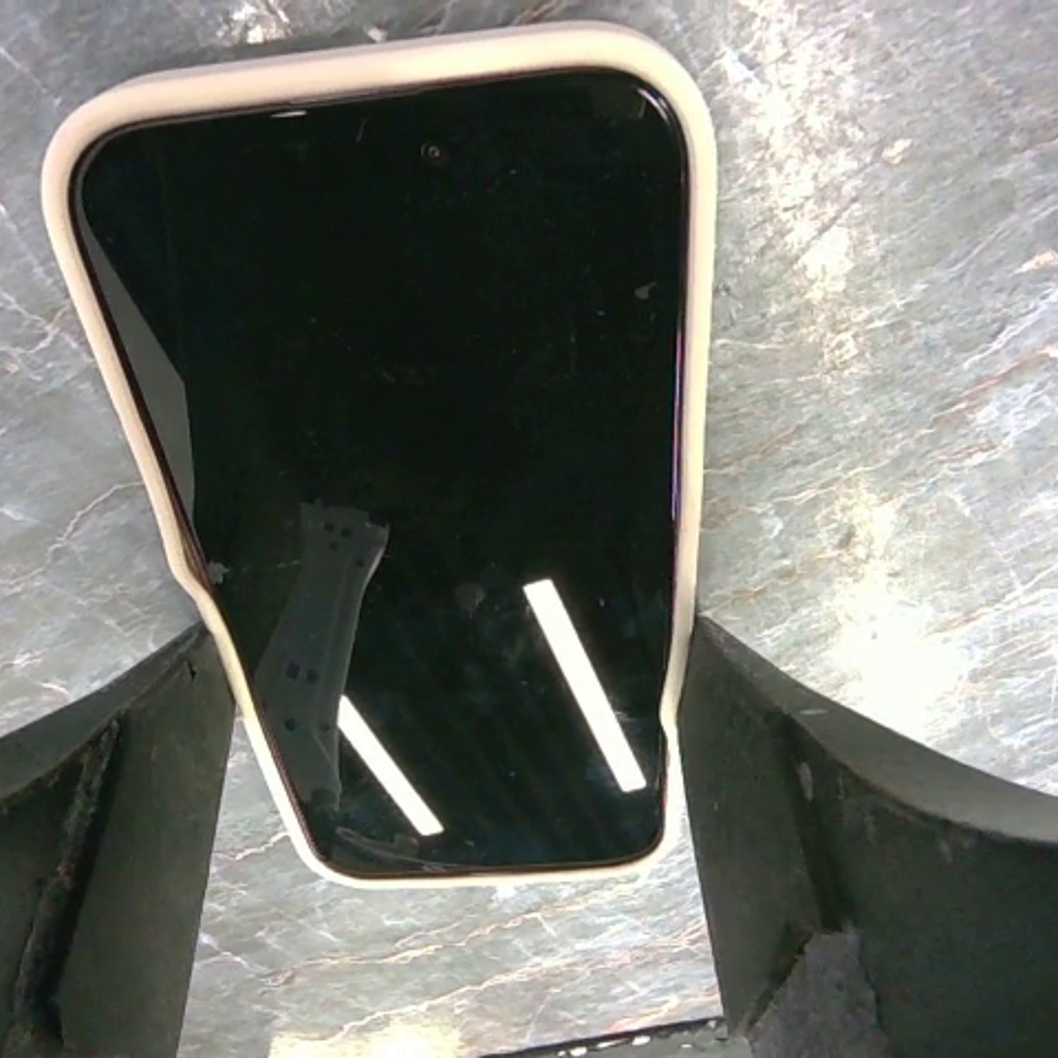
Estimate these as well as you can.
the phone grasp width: 0.08 meters
